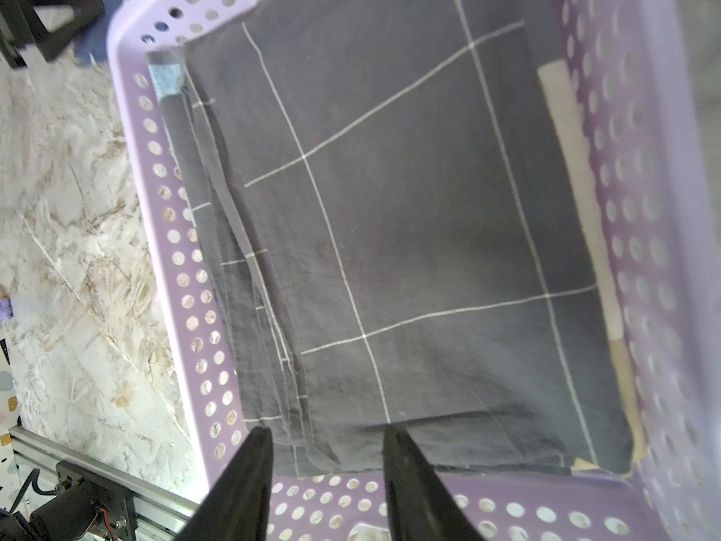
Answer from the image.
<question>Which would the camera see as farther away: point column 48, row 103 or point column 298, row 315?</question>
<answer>Point column 48, row 103.</answer>
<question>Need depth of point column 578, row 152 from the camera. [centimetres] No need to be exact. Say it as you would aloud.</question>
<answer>Thirteen centimetres.</answer>
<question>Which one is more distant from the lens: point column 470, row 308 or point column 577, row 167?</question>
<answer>Point column 470, row 308.</answer>
